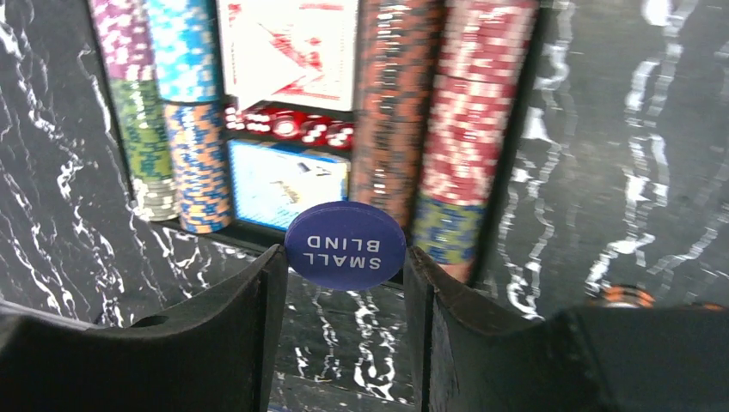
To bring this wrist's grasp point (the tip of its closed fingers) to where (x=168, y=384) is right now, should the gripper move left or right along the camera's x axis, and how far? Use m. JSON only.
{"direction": "left", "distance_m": 0.022}

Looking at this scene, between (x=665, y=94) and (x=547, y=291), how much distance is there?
0.142m

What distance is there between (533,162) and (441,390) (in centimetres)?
19.2

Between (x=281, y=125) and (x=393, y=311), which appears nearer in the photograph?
(x=281, y=125)

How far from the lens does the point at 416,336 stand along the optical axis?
0.108 m

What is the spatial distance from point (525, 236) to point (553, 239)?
17 millimetres

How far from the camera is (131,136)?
0.268 metres

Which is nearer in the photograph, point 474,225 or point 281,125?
point 474,225

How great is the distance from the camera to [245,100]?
0.793ft

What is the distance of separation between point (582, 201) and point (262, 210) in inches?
8.67

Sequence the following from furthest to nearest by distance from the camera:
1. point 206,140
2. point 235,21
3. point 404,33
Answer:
point 206,140 > point 235,21 > point 404,33

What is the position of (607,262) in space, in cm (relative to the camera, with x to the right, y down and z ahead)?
(16.0, 3.5, 24.4)

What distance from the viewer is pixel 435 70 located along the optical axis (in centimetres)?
19.6

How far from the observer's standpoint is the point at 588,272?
0.251m

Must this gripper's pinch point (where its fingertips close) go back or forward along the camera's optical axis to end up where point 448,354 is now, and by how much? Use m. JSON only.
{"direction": "back", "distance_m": 0.079}

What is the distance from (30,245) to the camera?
1.535ft

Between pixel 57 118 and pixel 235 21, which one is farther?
pixel 57 118

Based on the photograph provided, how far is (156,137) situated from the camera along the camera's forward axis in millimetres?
271

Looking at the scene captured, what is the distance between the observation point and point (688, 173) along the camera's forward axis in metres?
0.208

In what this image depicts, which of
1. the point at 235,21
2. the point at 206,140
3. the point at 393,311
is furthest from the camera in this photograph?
the point at 393,311

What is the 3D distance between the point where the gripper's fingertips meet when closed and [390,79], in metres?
0.099

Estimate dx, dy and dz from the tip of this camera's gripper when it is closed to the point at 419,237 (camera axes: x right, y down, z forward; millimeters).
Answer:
(41, 0, 84)

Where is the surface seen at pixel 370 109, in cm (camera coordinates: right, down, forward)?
(0.3, -5.6, 20.7)

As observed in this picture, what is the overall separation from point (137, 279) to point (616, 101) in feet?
1.568

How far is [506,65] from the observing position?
17.7 cm

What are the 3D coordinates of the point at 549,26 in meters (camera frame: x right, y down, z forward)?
(0.100, -0.100, 0.200)

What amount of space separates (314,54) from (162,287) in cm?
32.7
